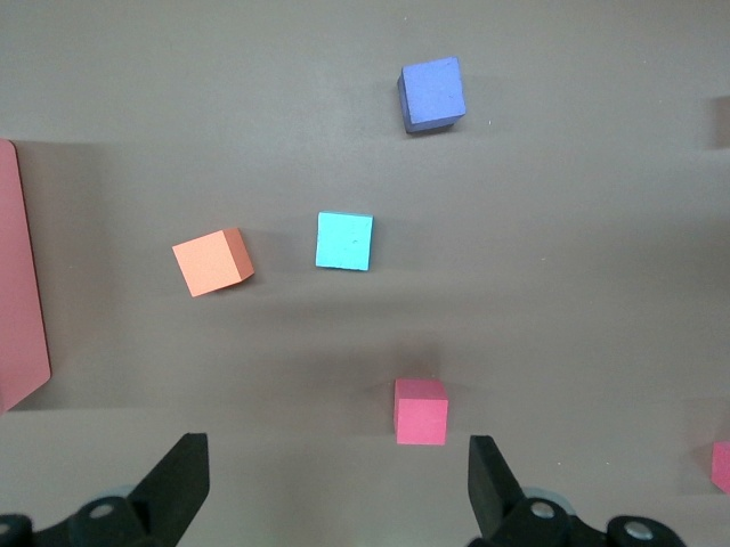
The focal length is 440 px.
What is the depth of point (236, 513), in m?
0.608
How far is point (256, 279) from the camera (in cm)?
55.0
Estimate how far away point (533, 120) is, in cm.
52.0
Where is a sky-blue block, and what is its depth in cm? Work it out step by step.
Location: (346, 233)
Edges: (341, 268), (346, 213)
Span in the image = √((346 - 341)² + (268 - 213)²) = 55 px
Physical span ≈ 6.1 cm
Depth = focal length · physical span / span in the image = 440 · 6.1 / 55 = 48.8 cm
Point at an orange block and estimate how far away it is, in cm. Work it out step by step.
Location: (213, 261)
Edges: (182, 272), (246, 250)
Span in the image = √((246 - 182)² + (272 - 250)²) = 68 px
Physical span ≈ 7.5 cm
Depth = focal length · physical span / span in the image = 440 · 7.5 / 68 = 48.5 cm
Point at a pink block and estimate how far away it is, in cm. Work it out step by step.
Location: (422, 401)
Edges: (419, 443), (422, 379)
Span in the image = √((422 - 419)² + (443 - 379)²) = 64 px
Physical span ≈ 7.8 cm
Depth = focal length · physical span / span in the image = 440 · 7.8 / 64 = 53.6 cm
